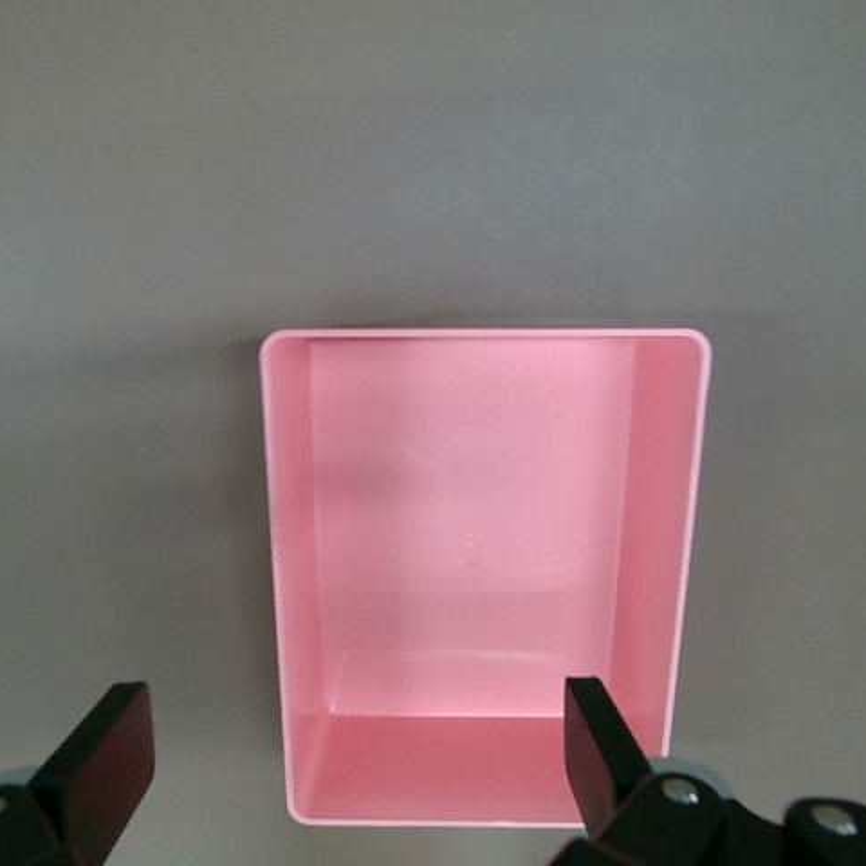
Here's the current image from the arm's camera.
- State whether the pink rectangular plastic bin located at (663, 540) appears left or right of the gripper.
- Right.
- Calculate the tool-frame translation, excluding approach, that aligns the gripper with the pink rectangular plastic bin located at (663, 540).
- Right: 17.2 centimeters, down: 3.5 centimeters.
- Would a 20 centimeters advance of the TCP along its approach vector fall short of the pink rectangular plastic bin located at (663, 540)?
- Yes.
